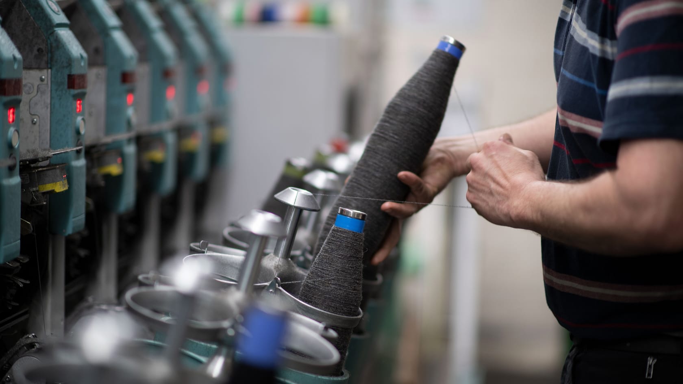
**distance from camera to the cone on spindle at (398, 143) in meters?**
1.042 meters

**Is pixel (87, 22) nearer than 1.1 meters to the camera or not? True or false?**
false

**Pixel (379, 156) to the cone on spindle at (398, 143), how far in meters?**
0.024 meters

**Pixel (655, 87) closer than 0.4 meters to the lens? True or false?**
false

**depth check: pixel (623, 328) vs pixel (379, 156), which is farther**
pixel (379, 156)

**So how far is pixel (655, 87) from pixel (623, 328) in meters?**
0.225 meters

